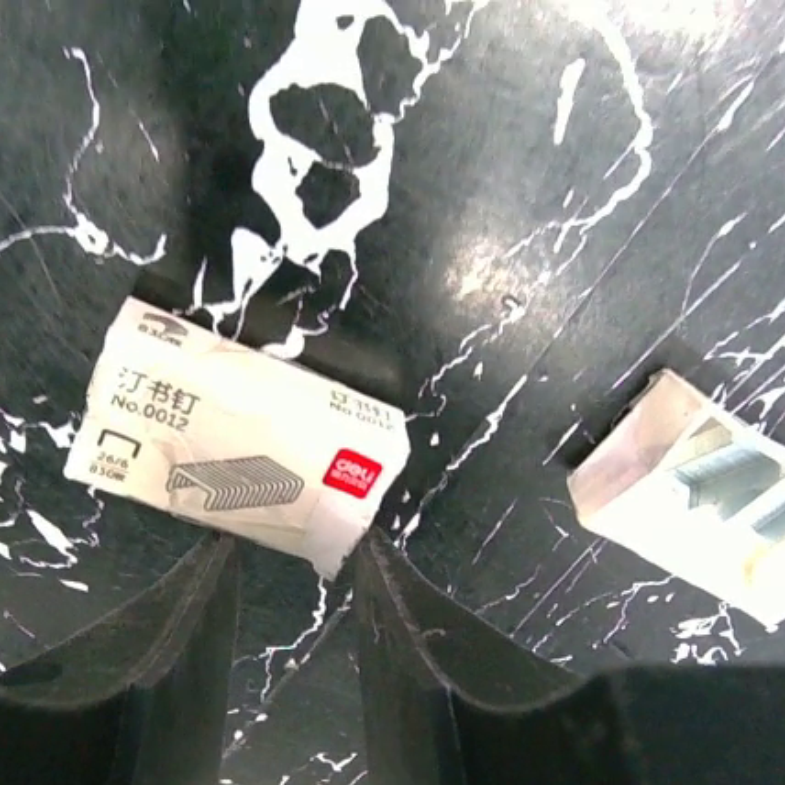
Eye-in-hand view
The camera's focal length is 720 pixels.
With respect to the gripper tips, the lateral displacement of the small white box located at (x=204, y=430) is 1.5 centimeters to the left.
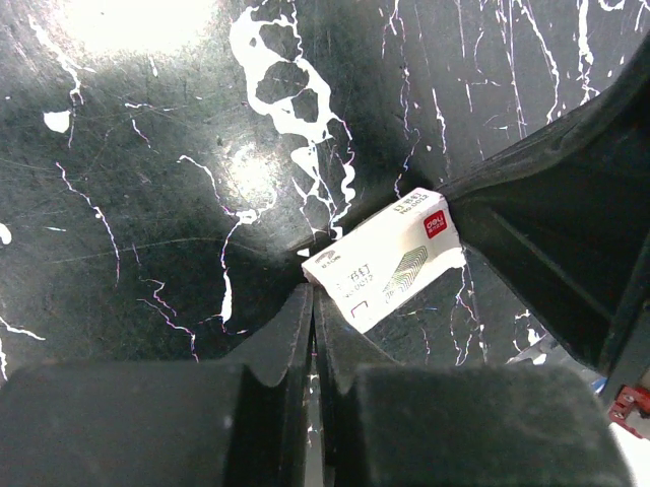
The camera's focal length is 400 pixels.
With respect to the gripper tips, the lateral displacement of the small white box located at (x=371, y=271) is 2.0 centimeters to the right.
